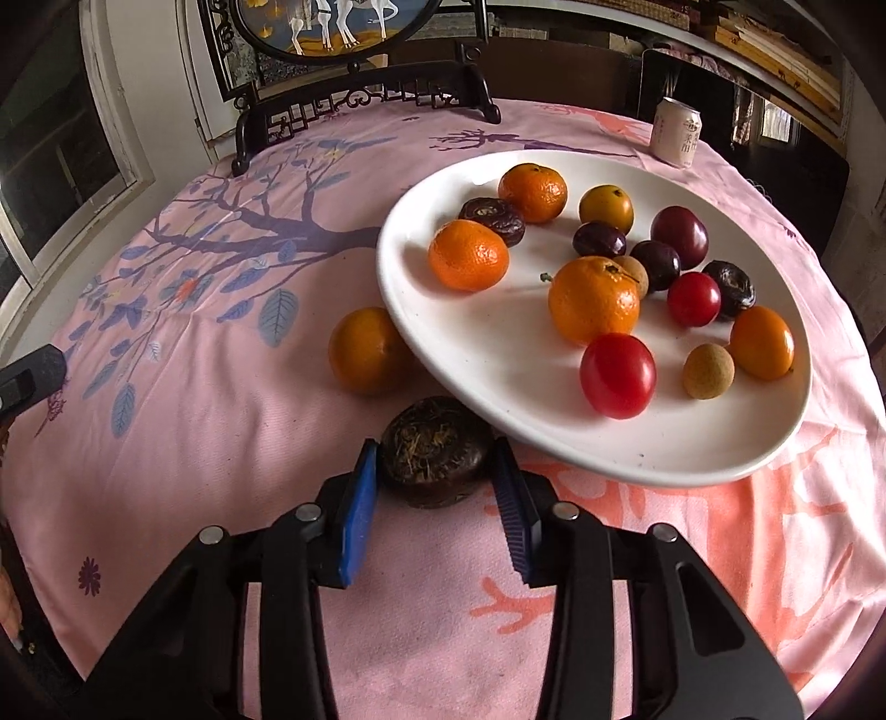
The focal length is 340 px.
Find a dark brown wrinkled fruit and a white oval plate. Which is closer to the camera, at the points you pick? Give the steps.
Dark brown wrinkled fruit: pixel (435, 452), depth ~ 10.5 cm
White oval plate: pixel (498, 354), depth ~ 14.4 cm
Depths: 10.5 < 14.4
Answer: dark brown wrinkled fruit
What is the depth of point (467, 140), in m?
0.32
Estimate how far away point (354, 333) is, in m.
0.13
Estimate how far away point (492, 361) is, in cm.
14.2
